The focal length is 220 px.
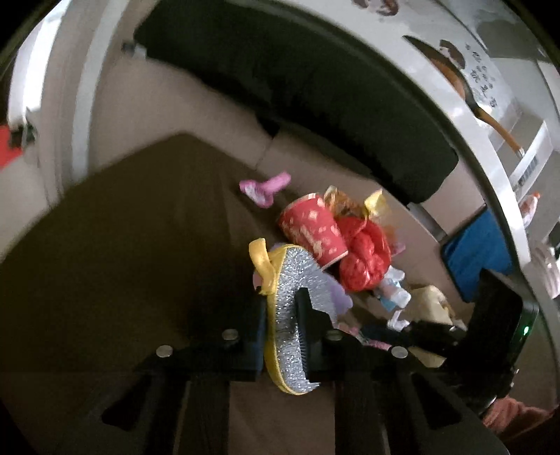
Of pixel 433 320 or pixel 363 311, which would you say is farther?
pixel 433 320

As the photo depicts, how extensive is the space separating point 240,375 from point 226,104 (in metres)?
0.387

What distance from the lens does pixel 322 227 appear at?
0.816 feet

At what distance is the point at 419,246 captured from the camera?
421 millimetres

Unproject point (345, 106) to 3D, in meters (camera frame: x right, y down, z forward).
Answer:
(0.098, -0.196, 0.272)

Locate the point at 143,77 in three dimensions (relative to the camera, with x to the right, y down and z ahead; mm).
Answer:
(-286, -329, 286)

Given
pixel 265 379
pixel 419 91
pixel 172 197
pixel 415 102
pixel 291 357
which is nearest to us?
pixel 291 357

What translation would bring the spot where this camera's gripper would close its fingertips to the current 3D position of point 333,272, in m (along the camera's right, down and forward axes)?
(0.072, 0.015, 0.158)

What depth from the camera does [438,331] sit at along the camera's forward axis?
156mm

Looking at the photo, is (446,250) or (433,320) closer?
(433,320)

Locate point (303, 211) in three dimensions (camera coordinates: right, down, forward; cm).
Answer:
(2.6, -2.9, 25.3)

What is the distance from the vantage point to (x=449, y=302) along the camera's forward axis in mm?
512

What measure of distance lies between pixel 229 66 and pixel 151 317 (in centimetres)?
34.4

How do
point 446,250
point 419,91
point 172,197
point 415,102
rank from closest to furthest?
point 172,197 → point 419,91 → point 415,102 → point 446,250

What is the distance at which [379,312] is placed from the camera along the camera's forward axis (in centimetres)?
29.0

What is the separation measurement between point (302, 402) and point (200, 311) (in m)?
0.114

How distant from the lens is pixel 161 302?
13.8 cm

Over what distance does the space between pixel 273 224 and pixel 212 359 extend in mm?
231

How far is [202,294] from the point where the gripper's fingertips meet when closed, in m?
0.073

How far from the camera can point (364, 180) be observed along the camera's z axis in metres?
0.363

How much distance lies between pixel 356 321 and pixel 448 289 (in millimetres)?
468

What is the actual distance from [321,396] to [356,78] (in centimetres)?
39.9

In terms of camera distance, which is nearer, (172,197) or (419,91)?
(172,197)

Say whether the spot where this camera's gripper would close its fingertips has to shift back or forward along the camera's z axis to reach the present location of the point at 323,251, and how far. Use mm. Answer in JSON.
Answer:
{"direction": "forward", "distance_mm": 114}

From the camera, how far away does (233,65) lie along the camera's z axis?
24.9cm

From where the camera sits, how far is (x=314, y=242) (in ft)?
0.813

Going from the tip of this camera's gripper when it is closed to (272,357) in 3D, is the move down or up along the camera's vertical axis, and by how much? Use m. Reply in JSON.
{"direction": "down", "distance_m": 0.026}
